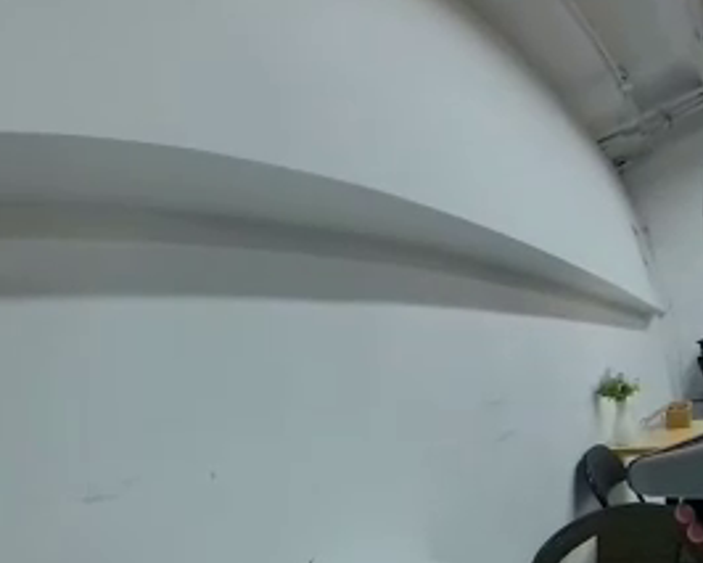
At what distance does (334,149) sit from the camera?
0.73m

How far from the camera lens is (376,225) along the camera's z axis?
91.4 cm

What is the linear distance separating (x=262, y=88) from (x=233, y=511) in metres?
0.70

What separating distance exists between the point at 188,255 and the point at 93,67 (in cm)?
31.9

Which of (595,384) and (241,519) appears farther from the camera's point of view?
(595,384)

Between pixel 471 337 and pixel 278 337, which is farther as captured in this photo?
pixel 471 337

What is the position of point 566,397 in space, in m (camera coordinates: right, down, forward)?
(0.891, 0.421, 1.576)

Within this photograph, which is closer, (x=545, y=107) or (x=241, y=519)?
(x=241, y=519)

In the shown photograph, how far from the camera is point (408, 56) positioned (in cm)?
118.7

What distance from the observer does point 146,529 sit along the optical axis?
16.43 inches

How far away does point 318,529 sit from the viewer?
0.60 meters

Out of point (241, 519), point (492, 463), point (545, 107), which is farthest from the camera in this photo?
point (545, 107)

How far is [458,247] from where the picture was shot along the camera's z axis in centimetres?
115.8

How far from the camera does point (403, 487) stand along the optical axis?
0.78m

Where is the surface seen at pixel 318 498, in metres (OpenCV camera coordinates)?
(-0.042, 0.373, 0.630)

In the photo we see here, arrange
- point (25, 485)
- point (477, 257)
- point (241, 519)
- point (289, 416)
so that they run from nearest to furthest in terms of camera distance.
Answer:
point (25, 485), point (241, 519), point (289, 416), point (477, 257)

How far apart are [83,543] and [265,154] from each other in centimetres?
61.6

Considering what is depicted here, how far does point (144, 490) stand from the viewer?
1.438 ft

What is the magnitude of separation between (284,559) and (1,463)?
1.526ft

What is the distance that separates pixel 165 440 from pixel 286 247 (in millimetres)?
440

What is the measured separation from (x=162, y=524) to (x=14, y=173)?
0.53 m

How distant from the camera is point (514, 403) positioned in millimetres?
1226

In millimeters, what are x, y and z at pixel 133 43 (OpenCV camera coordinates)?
(-295, -380, 530)
